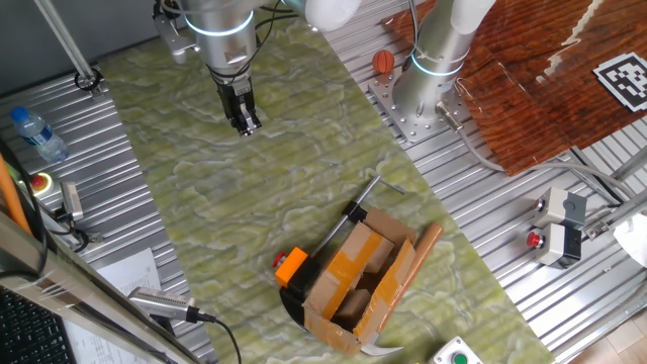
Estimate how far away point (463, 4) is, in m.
0.880
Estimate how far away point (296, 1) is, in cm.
63.0
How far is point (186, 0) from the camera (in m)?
0.638
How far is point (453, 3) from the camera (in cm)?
89.2
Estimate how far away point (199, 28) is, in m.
0.674
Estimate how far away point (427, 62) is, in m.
1.059
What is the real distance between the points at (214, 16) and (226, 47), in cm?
5.9
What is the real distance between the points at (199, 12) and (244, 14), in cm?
6.4
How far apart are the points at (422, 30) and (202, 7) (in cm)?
55.2
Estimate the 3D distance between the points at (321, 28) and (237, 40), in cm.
13.8
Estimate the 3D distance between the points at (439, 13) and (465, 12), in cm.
6.6
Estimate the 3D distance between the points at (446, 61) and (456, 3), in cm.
16.8
